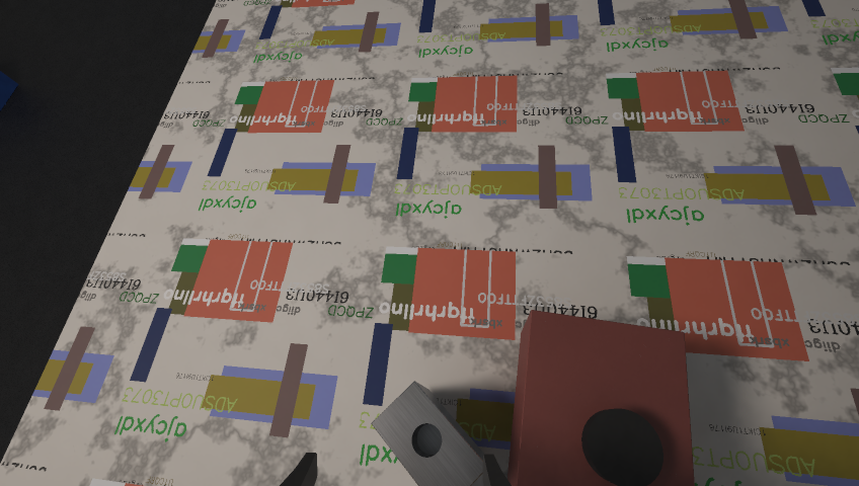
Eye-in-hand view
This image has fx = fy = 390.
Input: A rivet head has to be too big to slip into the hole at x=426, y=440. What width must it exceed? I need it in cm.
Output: 1.7 cm.
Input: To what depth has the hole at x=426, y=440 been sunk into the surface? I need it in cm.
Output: 2.1 cm.
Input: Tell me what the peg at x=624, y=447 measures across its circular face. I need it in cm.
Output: 3.6 cm.
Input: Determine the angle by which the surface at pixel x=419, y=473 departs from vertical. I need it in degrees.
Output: 90°.
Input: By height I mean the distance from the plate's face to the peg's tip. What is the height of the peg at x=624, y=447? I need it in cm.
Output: 1.3 cm.
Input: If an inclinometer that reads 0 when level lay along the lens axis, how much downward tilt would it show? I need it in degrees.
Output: 65°.
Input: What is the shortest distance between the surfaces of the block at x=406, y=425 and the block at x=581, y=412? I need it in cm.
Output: 1.5 cm.
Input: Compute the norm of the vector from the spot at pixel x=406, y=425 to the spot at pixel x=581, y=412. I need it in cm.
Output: 9.9 cm.
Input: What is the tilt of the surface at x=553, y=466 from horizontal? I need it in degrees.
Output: 0°.
